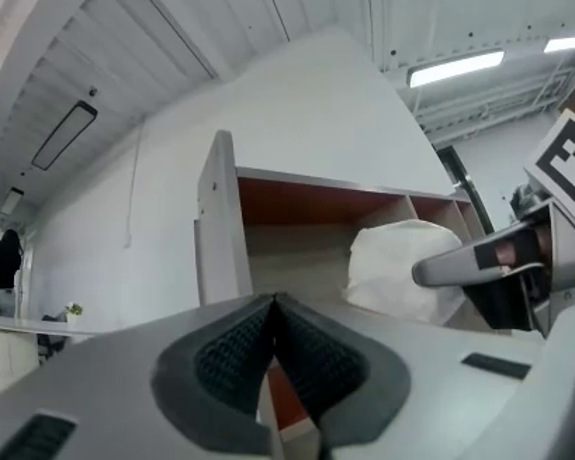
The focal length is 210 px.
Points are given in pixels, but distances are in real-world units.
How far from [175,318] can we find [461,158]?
14.669ft

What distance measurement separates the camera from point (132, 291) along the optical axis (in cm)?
123.4

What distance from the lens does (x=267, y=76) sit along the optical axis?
1.24 metres

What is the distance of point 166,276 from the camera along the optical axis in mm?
1160

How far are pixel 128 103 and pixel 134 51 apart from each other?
0.56 meters

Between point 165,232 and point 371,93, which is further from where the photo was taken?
point 165,232

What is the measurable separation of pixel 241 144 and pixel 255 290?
1.08 meters

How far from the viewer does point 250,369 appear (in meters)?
0.09

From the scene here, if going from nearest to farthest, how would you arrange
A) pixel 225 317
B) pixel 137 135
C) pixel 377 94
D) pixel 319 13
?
pixel 225 317 < pixel 377 94 < pixel 319 13 < pixel 137 135

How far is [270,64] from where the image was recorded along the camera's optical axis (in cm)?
126.4

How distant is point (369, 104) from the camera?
3.186 feet

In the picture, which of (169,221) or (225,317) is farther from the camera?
(169,221)

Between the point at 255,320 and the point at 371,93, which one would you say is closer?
the point at 255,320

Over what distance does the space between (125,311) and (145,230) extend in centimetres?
59.8

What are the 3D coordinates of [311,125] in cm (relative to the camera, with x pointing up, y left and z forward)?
(55.2, -13.7, 104.7)

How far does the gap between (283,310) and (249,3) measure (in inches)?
70.70

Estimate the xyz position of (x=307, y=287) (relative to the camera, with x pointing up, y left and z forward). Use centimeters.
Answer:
(-9.2, -3.2, 34.0)

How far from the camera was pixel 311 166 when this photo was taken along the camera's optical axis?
39.40 inches

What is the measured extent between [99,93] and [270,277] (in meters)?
2.23

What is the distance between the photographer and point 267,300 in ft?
0.35

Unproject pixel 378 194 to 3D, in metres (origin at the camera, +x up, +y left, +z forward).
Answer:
(0.049, -0.137, 0.305)

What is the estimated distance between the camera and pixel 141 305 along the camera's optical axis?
3.901ft

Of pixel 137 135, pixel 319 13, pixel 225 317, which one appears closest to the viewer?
pixel 225 317
